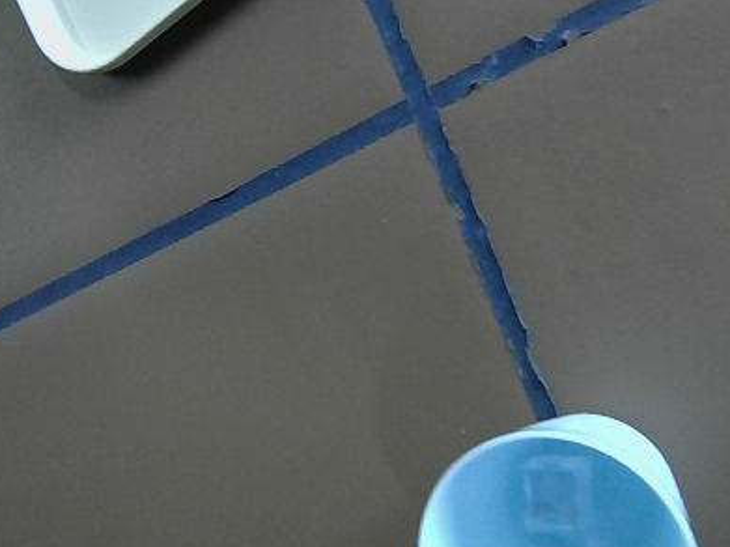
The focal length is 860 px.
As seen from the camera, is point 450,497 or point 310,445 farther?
point 310,445

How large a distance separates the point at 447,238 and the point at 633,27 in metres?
0.101

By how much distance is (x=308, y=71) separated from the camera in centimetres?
35.2

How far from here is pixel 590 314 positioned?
1.024 feet

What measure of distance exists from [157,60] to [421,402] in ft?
0.618

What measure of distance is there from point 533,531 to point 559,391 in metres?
0.052

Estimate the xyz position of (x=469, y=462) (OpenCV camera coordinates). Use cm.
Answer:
(3.0, 5.3, 24.5)

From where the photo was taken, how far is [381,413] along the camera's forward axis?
0.346m

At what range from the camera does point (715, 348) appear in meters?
0.296

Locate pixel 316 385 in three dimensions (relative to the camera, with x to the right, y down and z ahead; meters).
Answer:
(-0.020, 0.046, 0.356)

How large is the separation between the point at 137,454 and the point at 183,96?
16.3 cm

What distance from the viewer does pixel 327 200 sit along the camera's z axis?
1.151ft

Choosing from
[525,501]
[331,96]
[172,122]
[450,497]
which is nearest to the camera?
[450,497]

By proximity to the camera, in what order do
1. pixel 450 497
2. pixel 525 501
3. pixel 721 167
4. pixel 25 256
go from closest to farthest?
pixel 450 497, pixel 721 167, pixel 525 501, pixel 25 256

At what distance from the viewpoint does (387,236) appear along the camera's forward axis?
0.341 meters

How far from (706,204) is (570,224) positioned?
0.152 feet

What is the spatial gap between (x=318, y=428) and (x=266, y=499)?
0.134 ft

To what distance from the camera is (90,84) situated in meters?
0.395

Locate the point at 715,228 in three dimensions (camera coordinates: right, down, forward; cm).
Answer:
(12.0, -1.5, 29.5)

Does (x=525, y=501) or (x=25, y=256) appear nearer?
(x=525, y=501)

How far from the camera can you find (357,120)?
0.344 meters

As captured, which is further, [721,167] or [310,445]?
[310,445]

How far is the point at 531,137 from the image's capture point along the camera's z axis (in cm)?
31.8
